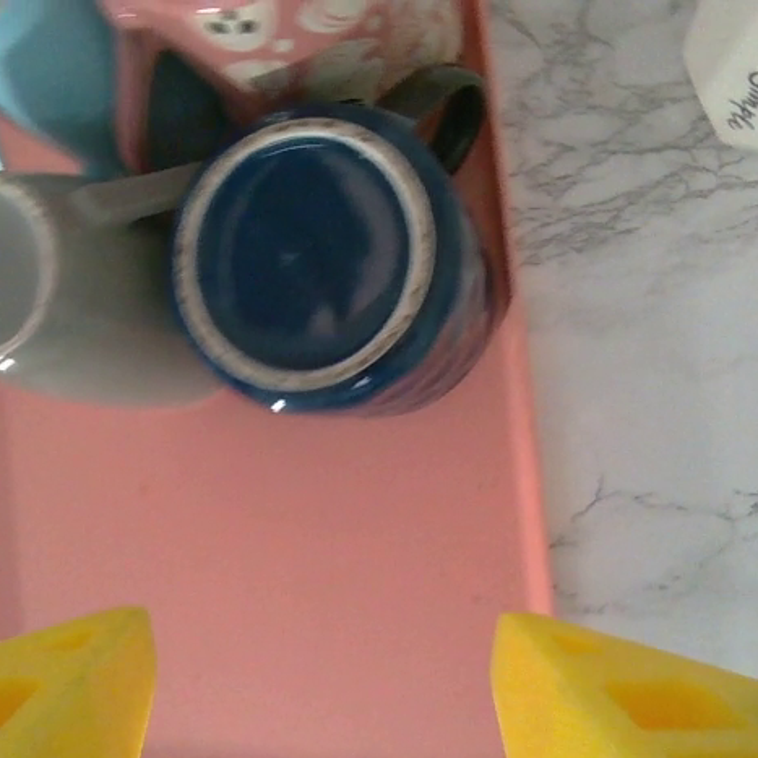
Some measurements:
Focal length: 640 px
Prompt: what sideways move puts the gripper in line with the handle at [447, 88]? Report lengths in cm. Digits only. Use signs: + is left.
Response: -3.6

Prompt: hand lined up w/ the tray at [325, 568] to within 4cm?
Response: no

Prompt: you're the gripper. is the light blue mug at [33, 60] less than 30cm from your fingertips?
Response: yes

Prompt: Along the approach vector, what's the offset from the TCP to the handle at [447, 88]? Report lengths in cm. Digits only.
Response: 14.3

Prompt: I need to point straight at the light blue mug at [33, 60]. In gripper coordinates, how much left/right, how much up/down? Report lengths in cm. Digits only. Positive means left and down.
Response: 8.6, -8.3

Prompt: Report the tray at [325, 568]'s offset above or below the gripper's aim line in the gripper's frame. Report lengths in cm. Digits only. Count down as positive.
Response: 9.5

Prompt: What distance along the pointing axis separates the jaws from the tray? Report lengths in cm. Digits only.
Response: 13.0

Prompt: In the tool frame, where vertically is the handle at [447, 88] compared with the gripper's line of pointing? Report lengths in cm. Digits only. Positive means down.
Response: -7.6

